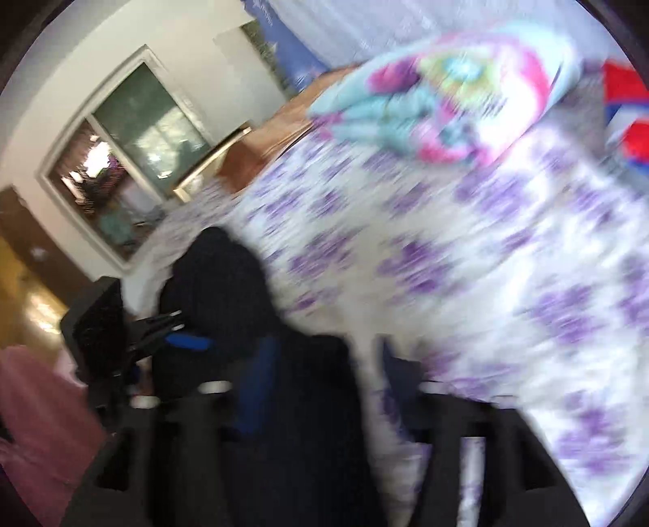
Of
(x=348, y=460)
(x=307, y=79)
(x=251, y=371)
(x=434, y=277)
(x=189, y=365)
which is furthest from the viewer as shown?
(x=307, y=79)

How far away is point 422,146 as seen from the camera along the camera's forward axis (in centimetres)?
19.6

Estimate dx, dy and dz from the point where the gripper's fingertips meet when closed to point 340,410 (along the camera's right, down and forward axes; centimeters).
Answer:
(0.8, 4.4, 0.6)

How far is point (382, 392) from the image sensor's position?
135 mm

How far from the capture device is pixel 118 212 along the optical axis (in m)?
1.344

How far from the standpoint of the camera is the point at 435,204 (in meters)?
0.184

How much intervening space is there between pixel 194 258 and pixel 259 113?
138.6cm

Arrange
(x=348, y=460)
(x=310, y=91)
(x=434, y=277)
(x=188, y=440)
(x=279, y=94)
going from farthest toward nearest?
(x=279, y=94)
(x=310, y=91)
(x=434, y=277)
(x=348, y=460)
(x=188, y=440)

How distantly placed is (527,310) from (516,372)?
38 millimetres

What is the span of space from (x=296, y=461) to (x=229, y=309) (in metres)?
0.170

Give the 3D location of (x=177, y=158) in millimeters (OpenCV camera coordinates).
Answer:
(-992, -793, 1320)

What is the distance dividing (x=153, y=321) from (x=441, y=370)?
0.299 meters

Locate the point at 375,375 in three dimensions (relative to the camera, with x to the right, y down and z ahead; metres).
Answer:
(0.031, 0.061, 0.143)

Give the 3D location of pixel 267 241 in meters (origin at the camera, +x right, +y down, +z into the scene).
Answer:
(-0.074, -0.045, 0.311)

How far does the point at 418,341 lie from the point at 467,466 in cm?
8.2

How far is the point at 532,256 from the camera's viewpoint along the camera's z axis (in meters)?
0.122

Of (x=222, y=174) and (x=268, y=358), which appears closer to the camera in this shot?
(x=268, y=358)

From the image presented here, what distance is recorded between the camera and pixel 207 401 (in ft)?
0.219

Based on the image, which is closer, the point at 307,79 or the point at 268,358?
the point at 268,358

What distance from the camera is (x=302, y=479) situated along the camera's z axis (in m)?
0.109

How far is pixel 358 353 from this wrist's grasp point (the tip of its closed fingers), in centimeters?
3.6

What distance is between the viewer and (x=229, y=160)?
567 mm

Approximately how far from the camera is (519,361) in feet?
0.325

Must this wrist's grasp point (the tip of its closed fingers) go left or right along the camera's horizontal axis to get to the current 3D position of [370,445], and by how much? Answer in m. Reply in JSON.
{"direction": "right", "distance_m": 0.025}

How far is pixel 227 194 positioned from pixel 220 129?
1.097m

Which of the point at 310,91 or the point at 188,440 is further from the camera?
the point at 310,91

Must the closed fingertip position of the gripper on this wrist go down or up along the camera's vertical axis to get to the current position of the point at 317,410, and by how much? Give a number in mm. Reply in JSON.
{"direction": "down", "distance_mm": 46}
